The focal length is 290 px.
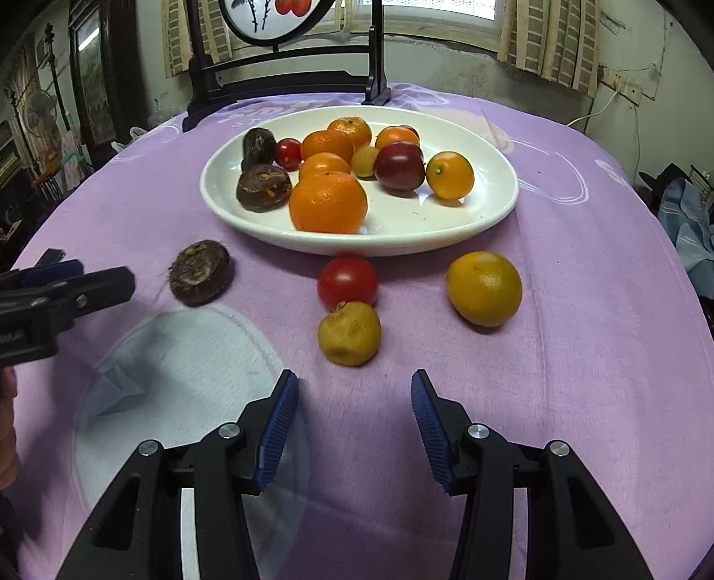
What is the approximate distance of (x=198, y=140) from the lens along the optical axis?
1.084 ft

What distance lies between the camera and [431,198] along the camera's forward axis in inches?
8.11

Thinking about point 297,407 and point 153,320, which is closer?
point 297,407

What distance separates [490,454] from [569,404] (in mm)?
86

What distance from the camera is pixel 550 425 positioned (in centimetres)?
10.4

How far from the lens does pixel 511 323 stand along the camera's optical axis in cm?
14.2

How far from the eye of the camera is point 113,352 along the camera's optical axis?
0.131 meters

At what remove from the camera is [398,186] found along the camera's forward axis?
19.9 cm

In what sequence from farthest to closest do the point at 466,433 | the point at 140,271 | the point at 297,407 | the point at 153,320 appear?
the point at 140,271 > the point at 153,320 > the point at 297,407 > the point at 466,433

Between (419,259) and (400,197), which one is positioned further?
(400,197)

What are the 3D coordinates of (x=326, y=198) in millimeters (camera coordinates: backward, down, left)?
(-146, -49, 16)

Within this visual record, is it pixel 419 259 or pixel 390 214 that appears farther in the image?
pixel 390 214

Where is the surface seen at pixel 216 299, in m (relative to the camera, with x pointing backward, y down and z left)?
(-0.155, 0.005, 0.083)

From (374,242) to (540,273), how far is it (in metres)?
0.118

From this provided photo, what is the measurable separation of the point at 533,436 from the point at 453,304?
0.258ft

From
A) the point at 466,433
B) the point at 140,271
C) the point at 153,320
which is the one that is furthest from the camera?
the point at 140,271

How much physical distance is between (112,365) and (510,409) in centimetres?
22.5

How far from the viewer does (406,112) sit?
28.2 centimetres

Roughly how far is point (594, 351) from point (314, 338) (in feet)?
0.536

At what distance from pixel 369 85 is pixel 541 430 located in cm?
42.7

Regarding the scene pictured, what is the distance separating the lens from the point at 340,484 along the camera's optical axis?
9.6 centimetres

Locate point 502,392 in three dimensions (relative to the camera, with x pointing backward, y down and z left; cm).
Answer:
(-11.8, 4.8, -7.0)

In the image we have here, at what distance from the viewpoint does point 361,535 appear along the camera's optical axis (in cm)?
8.2
